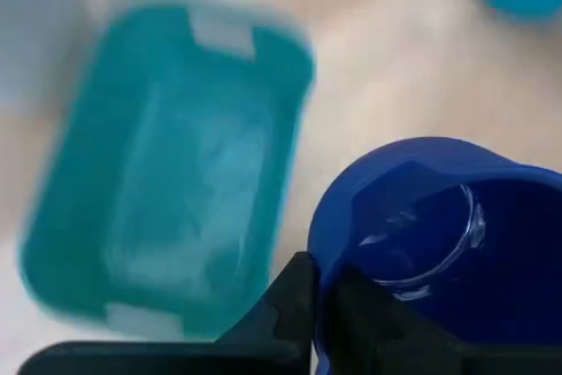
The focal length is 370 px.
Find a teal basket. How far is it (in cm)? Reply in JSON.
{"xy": [154, 230], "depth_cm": 22.7}
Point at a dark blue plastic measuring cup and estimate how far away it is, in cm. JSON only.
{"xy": [471, 229], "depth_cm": 13.5}
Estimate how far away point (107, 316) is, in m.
0.17
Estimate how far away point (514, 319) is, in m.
0.12
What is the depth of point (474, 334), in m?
0.13
